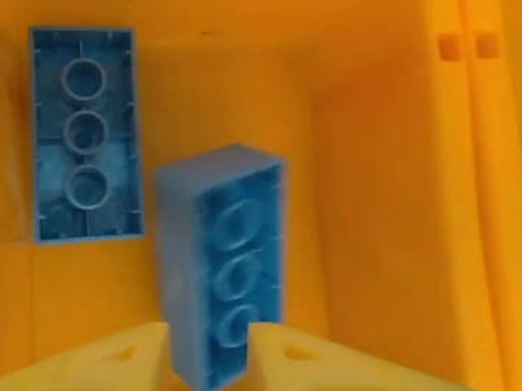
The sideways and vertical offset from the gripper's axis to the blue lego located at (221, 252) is 4 millimetres right and 23 millimetres down.
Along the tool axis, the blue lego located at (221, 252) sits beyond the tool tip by 56 millimetres.
